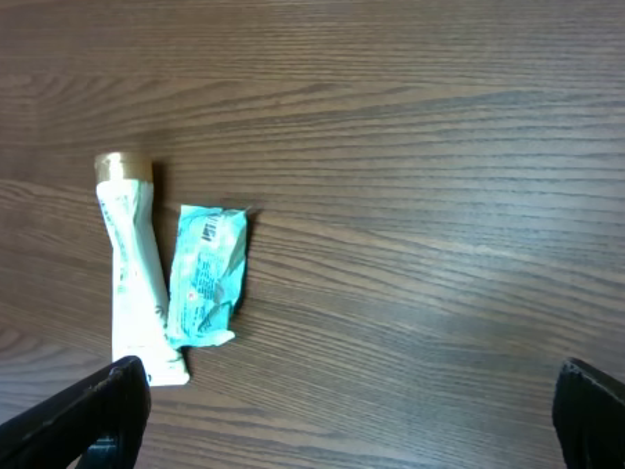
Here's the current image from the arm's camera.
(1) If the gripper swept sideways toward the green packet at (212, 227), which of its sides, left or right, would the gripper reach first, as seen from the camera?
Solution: Right
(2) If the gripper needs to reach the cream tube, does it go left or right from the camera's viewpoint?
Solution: Left
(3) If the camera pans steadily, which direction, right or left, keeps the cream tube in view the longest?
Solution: Left
